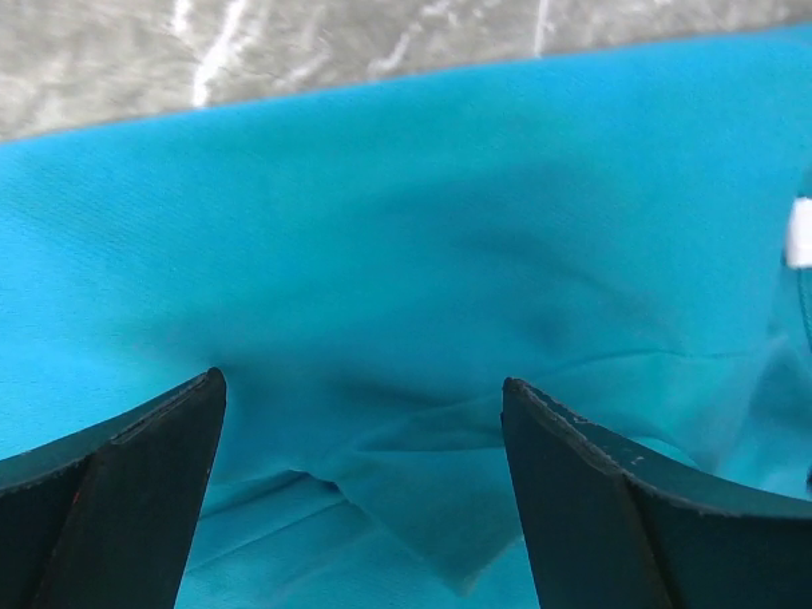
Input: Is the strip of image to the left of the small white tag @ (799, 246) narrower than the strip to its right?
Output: no
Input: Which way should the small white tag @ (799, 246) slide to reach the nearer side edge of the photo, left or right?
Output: right
